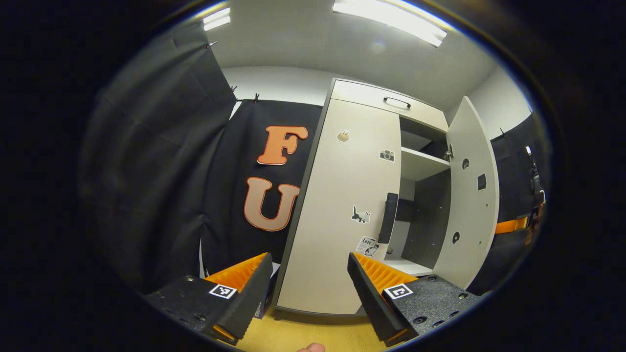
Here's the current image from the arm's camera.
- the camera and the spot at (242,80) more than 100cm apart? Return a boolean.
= true
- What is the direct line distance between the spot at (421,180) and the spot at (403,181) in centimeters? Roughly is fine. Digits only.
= 9
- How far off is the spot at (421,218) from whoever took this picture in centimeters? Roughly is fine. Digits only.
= 55
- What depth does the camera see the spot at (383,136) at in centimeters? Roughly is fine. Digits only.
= 43
